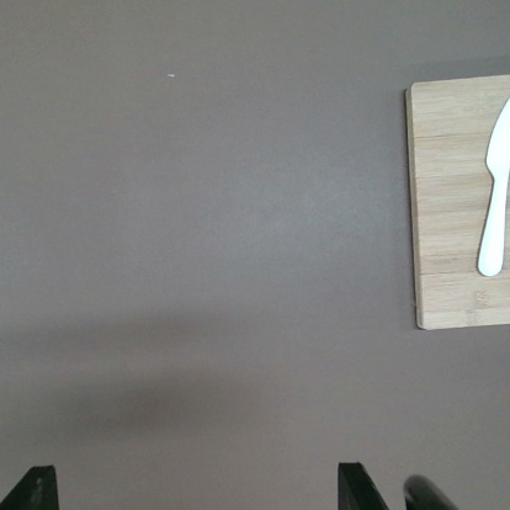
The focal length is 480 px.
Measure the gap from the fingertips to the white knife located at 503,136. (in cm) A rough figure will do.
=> 45
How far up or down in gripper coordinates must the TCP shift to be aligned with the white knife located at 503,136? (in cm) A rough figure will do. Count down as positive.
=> -18
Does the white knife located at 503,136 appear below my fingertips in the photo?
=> no
